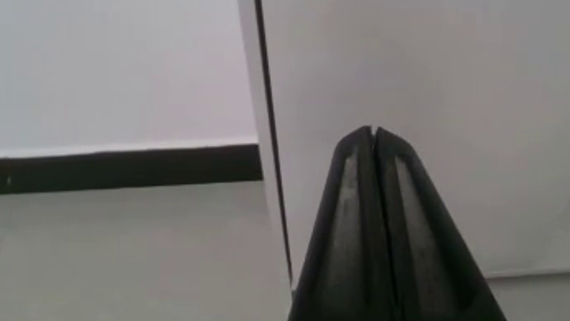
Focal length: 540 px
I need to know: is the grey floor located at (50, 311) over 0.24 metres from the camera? Yes.
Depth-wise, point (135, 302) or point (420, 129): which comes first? Point (420, 129).
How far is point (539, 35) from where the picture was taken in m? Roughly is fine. 0.27 metres.
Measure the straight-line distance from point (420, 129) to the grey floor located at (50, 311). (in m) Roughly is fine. 0.47 metres.
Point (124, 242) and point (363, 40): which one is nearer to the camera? Point (363, 40).
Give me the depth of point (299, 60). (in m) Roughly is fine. 0.28 metres.
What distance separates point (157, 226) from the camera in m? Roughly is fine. 0.65 metres.
